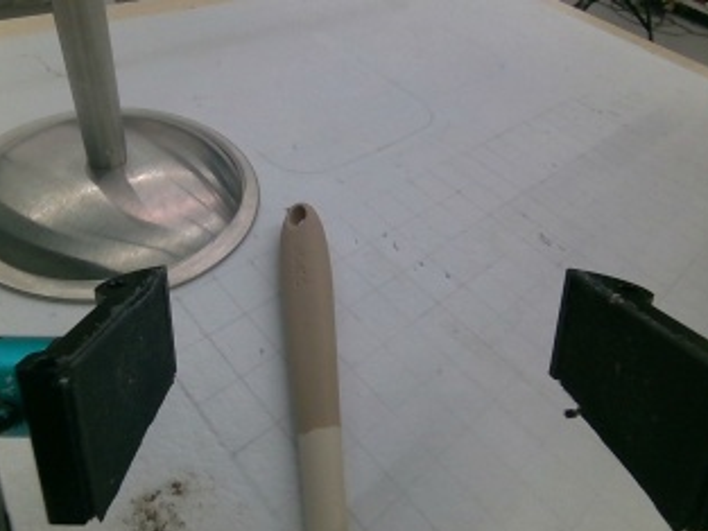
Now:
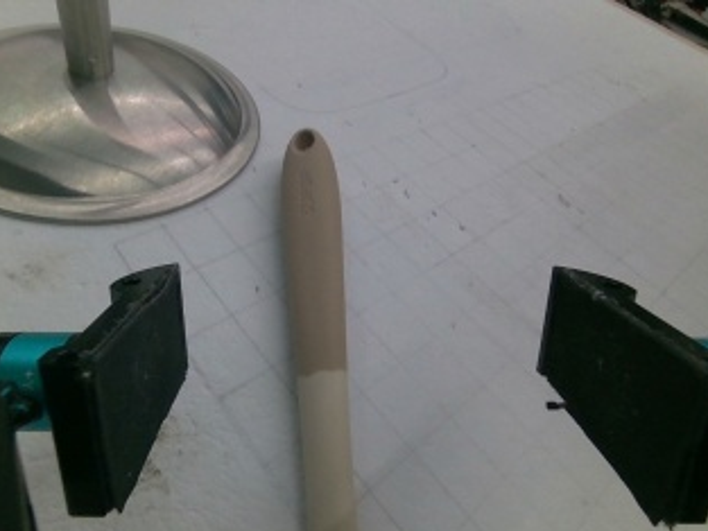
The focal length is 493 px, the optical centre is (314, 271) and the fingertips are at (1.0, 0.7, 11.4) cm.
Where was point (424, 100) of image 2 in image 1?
[411, 150]
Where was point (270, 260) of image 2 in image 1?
[272, 323]
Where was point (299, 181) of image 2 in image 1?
[293, 255]
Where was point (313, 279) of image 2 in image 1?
[309, 341]
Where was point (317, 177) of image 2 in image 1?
[309, 249]
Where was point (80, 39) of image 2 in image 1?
[96, 134]
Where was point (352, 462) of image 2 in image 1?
[348, 508]
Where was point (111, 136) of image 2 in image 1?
[131, 215]
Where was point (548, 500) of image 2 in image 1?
out of view
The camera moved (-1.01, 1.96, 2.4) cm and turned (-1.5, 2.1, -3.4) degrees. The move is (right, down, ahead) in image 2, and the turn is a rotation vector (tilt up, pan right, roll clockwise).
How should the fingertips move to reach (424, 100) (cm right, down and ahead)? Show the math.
Same point in image 1: (411, 150)
Lens distortion: small
With the camera's turn undone = (411, 150) rotated by (1.5, -2.1, 3.4) degrees = (400, 143)
Shift in y = 143 − 100 = 43 px
Pixels from centre = 143 − 271 = -128 px
Depth = (focal length × move down − pixels from centre × move ahead) ÷ shift = (493 × 1.96 − (-128) × 2.4) ÷ 43 = (966.28 − (-307.2)) ÷ 43 = 1273.48 ÷ 43 = 29.6 cm
Right of the camera = (x − centre x) × depth ÷ focal length = (424 − 314) × 29.6 ÷ 493 = 6.6 cm
Down from the camera = (y − centre y) × depth ÷ focal length = (100 − 271) × 29.6 ÷ 493 = -10.3 cm
Offset = (right, down, depth) − fingertips = (6.6, -10.3, 29.6) − (1.0, 0.7, 11.4) = (5.6, -11.0, 18.2) cm
Between the fingers? no
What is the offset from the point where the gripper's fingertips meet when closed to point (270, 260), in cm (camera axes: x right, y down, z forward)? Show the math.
Same point in image 1: (272, 323)
Lens distortion: small
With the camera's turn undone = (272, 323) rotated by (1.5, -2.1, 3.4) degrees = (251, 307)
Shift in y = 307 − 260 = 47 px
Pixels from centre = 307 − 271 = 36 px
Depth = (focal length × move down − pixels from centre × move ahead) ÷ shift = (493 × 1.96 − 36 × 2.4) ÷ 47 = (966.28 − 86.4) ÷ 47 = 879.88 ÷ 47 = 18.7 cm
Right of the camera = (x − centre x) × depth ÷ focal length = (270 − 314) × 18.7 ÷ 493 = -1.7 cm
Down from the camera = (y − centre y) × depth ÷ focal length = (260 − 271) × 18.7 ÷ 493 = -0.4 cm
Offset = (right, down, depth) − fingertips = (-1.7, -0.4, 18.7) − (1.0, 0.7, 11.4) = (-2.7, -1.1, 7.3) cm
Between the fingers? no
